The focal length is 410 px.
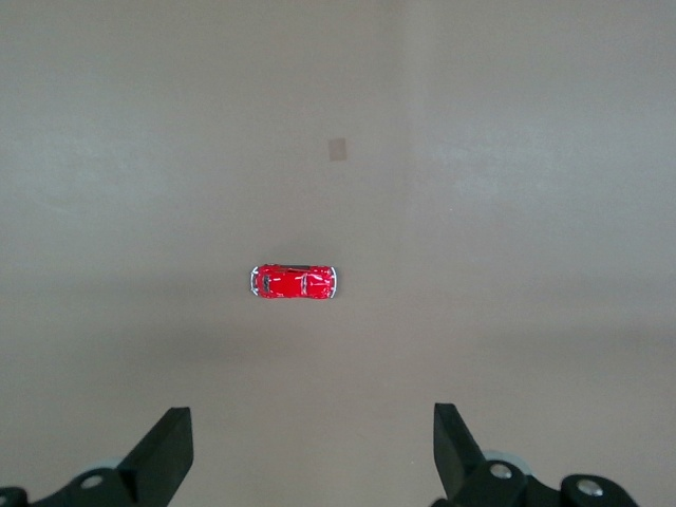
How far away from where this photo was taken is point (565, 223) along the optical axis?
1.877 ft

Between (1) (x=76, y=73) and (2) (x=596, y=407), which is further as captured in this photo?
(2) (x=596, y=407)

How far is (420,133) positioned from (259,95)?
223mm

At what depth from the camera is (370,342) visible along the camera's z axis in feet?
1.941

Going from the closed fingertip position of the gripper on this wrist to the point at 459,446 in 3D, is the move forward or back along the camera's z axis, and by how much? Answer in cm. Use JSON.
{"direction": "back", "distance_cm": 4.6}

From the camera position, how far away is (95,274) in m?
0.572

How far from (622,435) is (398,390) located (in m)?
0.349

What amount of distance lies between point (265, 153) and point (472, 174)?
285 mm

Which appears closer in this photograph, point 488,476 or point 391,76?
point 488,476

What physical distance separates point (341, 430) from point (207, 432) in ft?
0.654

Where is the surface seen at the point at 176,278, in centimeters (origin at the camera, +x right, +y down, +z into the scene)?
(-23.2, 2.9, 57.6)

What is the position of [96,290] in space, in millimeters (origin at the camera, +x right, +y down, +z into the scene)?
(-346, 47, 575)

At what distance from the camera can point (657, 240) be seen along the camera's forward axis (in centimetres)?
57.6

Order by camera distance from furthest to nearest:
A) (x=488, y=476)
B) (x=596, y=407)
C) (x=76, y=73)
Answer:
(x=596, y=407) → (x=76, y=73) → (x=488, y=476)

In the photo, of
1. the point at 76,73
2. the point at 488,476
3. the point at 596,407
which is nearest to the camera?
the point at 488,476

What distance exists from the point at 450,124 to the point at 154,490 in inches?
21.24

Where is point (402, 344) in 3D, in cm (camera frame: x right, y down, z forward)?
(8.9, 12.6, 59.2)

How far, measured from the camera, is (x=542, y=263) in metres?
0.579

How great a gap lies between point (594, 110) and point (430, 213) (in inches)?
10.31

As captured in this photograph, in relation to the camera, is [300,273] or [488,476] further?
[300,273]

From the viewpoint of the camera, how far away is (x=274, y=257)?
575mm

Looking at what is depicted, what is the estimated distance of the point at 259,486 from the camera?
61.7 cm

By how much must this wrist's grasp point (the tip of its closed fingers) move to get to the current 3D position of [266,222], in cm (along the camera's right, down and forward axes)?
(-9.3, -11.2, 40.4)

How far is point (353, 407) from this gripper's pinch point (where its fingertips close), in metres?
0.468

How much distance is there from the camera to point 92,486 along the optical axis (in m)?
0.101

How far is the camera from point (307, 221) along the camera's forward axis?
1.866ft

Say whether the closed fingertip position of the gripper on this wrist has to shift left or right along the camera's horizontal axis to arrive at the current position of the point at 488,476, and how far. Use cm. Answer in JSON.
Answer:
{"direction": "right", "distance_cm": 4.7}
